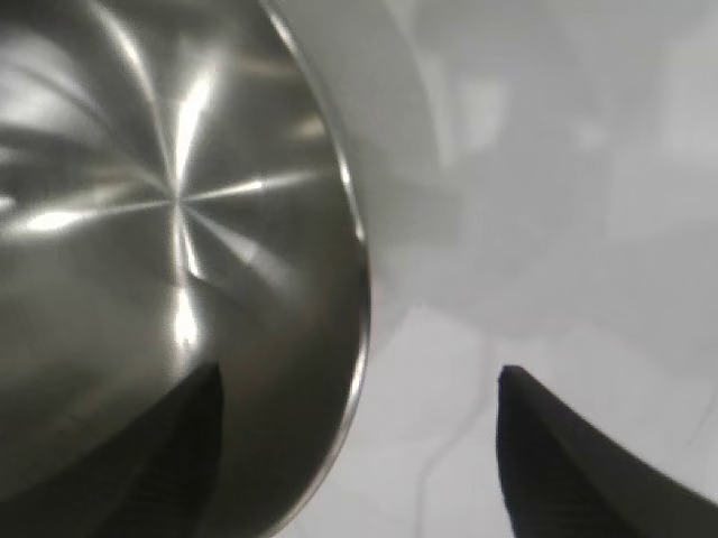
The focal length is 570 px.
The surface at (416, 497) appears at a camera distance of 11 inches.
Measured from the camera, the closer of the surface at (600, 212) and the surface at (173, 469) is the surface at (173, 469).
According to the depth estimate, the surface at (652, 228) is 9 inches from the camera.
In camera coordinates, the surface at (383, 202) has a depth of 10 inches.
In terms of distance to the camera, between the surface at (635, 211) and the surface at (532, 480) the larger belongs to the surface at (635, 211).
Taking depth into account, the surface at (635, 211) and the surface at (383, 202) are 4 inches apart.
